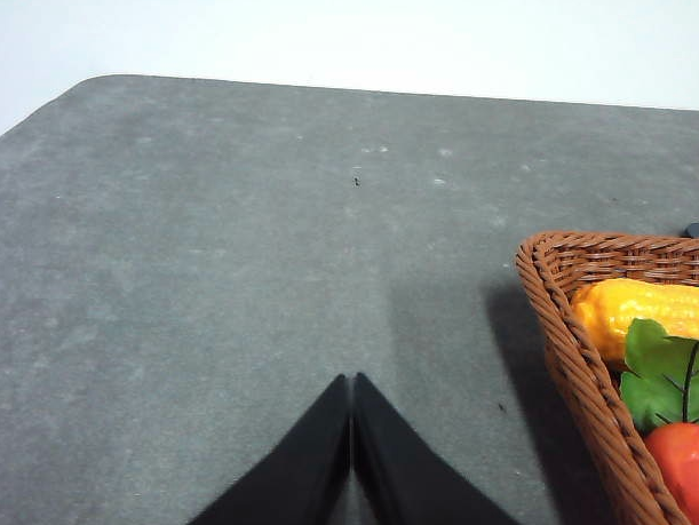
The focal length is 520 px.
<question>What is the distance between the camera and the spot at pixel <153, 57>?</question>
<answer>27.6 inches</answer>
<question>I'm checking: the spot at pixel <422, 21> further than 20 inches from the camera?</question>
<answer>yes</answer>
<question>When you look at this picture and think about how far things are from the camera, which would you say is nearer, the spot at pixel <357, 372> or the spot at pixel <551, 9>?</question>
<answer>the spot at pixel <357, 372></answer>
